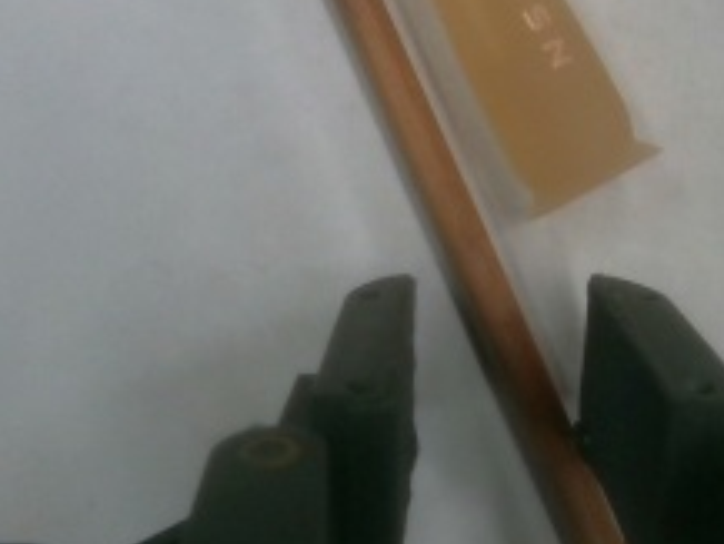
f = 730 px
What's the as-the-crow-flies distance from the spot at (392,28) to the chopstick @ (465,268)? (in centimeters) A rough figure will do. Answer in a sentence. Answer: The Euclidean distance from the spot at (392,28) to the chopstick @ (465,268) measures 4 centimeters.
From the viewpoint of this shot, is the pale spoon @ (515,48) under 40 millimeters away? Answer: No
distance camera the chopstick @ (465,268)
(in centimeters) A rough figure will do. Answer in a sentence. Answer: The chopstick @ (465,268) is at a depth of 11 centimeters.
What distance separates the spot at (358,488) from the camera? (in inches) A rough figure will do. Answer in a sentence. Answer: The spot at (358,488) appears at a camera distance of 3 inches.
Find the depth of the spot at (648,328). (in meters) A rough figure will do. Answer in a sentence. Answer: From where the picture was taken, the spot at (648,328) is about 0.08 meters away.
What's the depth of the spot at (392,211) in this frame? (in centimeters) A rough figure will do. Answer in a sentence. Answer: The spot at (392,211) is at a depth of 11 centimeters.
